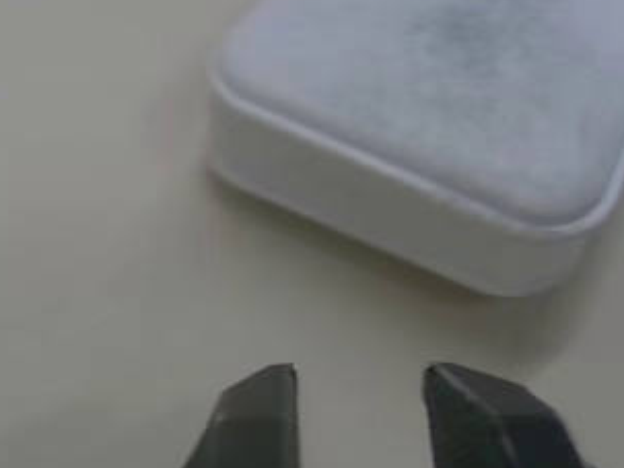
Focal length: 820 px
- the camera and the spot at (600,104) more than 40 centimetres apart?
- No
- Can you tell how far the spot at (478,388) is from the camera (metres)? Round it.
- ~0.08 metres
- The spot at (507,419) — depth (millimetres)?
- ~73 millimetres
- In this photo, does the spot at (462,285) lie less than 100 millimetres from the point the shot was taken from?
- No
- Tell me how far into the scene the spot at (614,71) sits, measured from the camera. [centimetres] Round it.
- ~19 centimetres
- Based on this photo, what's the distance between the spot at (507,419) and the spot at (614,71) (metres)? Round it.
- ~0.13 metres
